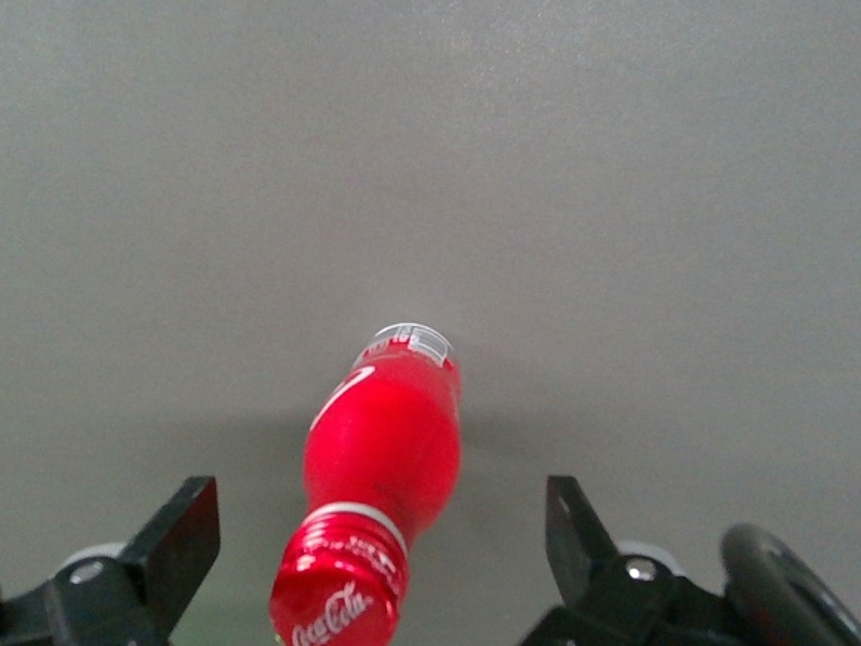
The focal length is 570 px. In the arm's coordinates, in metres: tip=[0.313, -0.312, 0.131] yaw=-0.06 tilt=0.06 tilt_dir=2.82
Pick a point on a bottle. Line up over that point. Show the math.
Bottle: pixel (374, 504)
Spot straight below the gripper: (375, 487)
Offset right in the picture ~ 0.003 m
Offset up in the picture ~ 0.008 m, after correcting for the viewing angle (in raw pixels, the point is below the landing spot)
Picture right, in the arm's axes = (cos(yaw), sin(yaw)) = (cos(-0.06), sin(-0.06)) = (0.998, -0.060)
Picture up, in the arm's axes = (-sin(yaw), cos(yaw)) = (0.060, 0.998)
Move = offset right * picture right + offset up * picture up = 0.003 * (0.998, -0.060) + 0.008 * (0.060, 0.998) = (0.003, 0.008) m
Target = tip + move = (0.313, -0.312) + (0.003, 0.008) = (0.316, -0.304) m
Length of the move = sqrt(0.003**2 + 0.008**2) = 0.009 m
Already lined up (within 0.02 m)? 0.009 < 0.02, so yes
